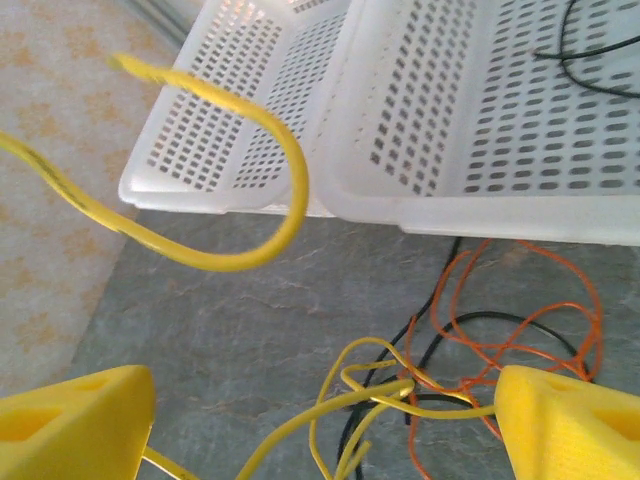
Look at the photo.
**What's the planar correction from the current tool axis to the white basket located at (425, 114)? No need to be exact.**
Go 0.07 meters to the right and 0.03 meters up.

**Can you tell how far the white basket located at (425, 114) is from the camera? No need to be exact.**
About 0.27 meters.

